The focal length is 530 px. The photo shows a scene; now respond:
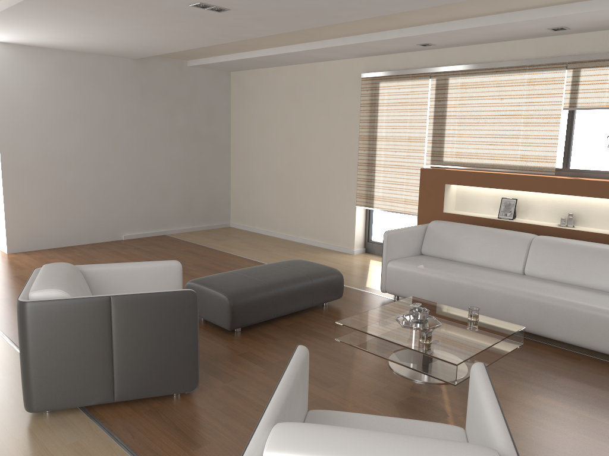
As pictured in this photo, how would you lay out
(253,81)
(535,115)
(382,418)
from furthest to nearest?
1. (253,81)
2. (535,115)
3. (382,418)

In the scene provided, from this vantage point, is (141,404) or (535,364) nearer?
(141,404)

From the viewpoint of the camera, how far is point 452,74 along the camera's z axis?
5.69m

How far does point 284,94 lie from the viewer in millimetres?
7607

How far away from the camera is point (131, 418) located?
283 centimetres

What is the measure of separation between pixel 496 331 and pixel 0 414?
297 centimetres

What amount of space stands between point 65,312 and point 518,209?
4488 millimetres

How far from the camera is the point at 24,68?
6.34m

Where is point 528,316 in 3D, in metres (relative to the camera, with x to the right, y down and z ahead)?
(1.73, 0.69, 4.06)

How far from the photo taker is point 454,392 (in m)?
3.22

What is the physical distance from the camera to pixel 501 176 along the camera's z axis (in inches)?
210

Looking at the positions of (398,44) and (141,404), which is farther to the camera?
(398,44)

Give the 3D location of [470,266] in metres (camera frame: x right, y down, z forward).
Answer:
(1.54, 0.36, 4.90)

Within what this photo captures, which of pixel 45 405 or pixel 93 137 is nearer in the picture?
pixel 45 405

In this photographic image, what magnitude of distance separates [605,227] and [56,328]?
468 cm

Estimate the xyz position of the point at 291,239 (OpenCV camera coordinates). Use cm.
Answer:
(-20, 17, 779)

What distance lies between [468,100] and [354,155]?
167 centimetres

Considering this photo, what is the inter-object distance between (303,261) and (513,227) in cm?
215

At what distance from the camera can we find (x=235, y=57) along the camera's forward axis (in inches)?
278

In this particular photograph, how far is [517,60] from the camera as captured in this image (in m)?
5.17

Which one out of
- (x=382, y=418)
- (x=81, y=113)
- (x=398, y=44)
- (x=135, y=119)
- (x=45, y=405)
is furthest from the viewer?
(x=135, y=119)

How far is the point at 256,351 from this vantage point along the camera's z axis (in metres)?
3.76

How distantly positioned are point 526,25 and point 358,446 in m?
4.28
